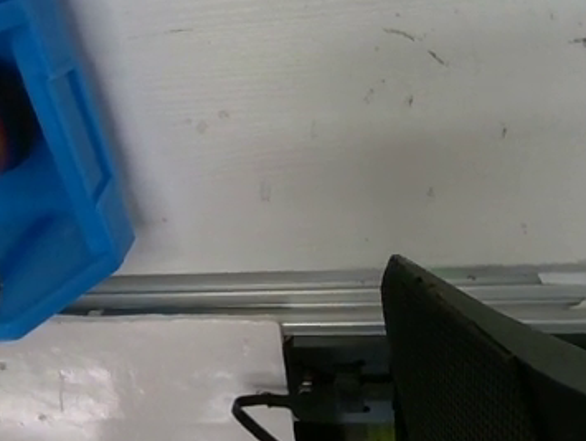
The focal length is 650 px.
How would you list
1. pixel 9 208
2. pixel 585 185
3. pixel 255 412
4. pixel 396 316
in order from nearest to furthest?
pixel 396 316 → pixel 585 185 → pixel 9 208 → pixel 255 412

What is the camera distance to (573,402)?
0.246 ft

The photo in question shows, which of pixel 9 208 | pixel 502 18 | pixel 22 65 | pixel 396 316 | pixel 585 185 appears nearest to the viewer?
pixel 396 316

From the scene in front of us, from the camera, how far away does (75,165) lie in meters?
0.321

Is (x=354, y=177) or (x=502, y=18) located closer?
(x=502, y=18)

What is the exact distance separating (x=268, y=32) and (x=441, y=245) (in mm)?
158

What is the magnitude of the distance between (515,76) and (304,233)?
14.4 centimetres

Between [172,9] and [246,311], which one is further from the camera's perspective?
[246,311]

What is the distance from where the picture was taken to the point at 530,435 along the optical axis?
0.084 metres

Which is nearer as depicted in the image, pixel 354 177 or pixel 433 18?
pixel 433 18

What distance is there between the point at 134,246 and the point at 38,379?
15.1 cm

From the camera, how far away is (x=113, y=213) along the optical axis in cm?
34.9

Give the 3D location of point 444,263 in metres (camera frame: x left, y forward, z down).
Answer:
(-0.088, 0.393, 0.025)

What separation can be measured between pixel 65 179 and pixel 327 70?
0.148 meters

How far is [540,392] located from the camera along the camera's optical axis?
0.267 ft

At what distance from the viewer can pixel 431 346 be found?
11.9 cm

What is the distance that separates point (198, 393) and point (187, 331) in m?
0.056

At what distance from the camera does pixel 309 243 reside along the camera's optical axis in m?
0.395

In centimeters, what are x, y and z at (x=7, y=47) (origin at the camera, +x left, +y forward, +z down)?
(15.8, 33.9, -9.6)

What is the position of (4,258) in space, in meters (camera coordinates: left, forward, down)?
(0.168, 0.360, 0.022)

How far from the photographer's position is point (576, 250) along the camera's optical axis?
0.381m

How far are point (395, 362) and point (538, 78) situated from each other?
237mm

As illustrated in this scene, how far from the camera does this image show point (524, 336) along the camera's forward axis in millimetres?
102
